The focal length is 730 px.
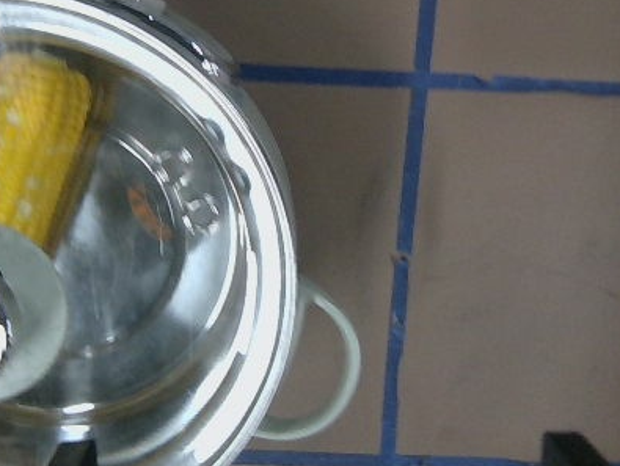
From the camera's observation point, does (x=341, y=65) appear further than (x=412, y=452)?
No

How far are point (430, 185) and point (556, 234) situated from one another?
3.23 inches

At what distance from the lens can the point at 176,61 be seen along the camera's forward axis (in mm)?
279

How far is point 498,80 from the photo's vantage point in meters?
0.422

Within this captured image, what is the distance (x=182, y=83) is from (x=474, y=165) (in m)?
0.211

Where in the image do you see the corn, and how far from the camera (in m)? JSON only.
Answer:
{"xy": [14, 149], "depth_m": 0.314}

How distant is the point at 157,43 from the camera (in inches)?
10.89

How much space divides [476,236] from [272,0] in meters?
0.183

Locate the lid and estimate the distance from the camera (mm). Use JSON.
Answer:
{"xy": [165, 284], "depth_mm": 388}

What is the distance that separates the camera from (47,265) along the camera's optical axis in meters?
0.257

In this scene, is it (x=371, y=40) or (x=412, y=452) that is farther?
(x=412, y=452)

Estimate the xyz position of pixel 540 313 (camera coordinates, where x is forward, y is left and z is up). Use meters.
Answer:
(0.453, -0.140, -0.048)

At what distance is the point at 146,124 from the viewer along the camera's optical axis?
359mm

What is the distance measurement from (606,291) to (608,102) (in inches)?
4.48

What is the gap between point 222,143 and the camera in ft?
0.938

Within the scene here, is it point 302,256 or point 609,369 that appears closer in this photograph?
point 302,256

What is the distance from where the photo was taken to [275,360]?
310 millimetres

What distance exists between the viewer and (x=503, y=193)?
17.18 inches

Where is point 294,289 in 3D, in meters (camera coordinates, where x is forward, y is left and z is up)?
(0.300, 0.007, -0.023)
